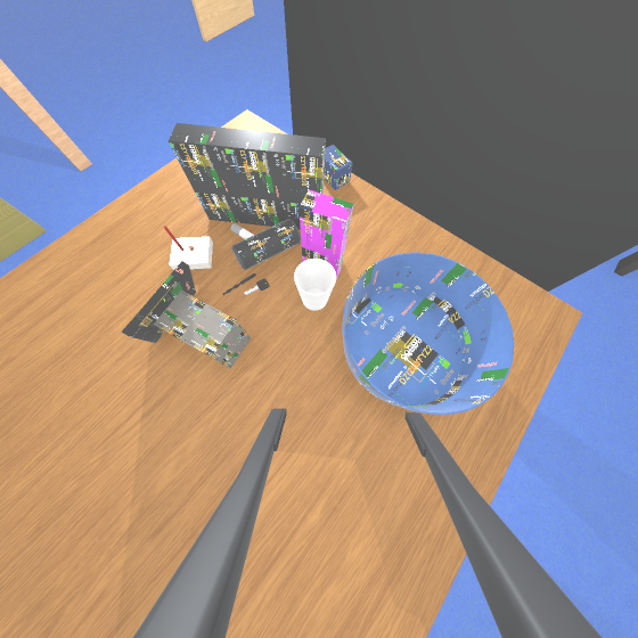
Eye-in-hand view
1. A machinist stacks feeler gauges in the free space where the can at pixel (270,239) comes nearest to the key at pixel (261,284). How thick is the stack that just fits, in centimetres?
3.1
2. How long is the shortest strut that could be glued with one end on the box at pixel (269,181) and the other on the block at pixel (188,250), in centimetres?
5.7
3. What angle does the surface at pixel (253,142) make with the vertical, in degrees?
90
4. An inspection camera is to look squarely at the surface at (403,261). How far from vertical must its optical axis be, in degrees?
85
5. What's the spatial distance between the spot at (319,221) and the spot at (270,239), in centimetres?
15.5
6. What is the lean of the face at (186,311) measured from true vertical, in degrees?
90
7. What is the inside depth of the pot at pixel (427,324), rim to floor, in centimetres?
10.9
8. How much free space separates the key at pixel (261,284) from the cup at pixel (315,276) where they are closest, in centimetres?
7.1
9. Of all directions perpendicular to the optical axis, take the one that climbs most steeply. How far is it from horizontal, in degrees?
21
